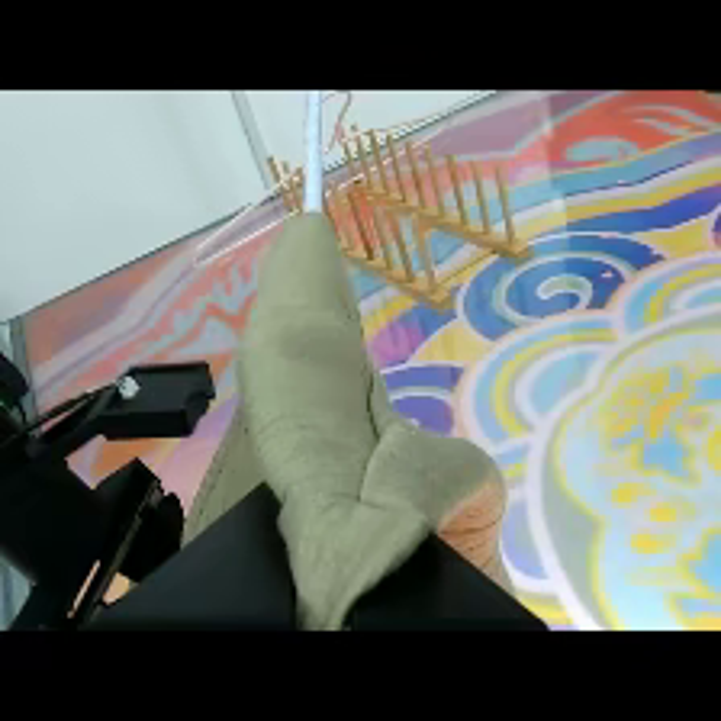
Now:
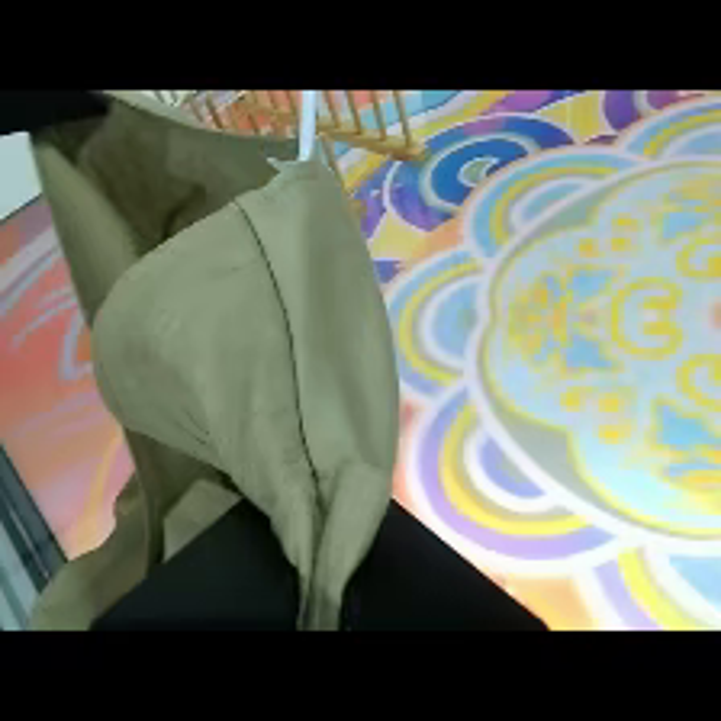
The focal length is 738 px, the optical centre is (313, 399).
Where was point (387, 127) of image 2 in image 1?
[491, 222]
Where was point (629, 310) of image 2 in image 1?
out of view
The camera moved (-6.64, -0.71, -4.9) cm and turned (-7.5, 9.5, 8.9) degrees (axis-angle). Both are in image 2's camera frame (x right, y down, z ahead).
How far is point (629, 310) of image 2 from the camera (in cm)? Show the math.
In image 1: out of view, so can't triangulate
Estimated depth: about 59.8 cm
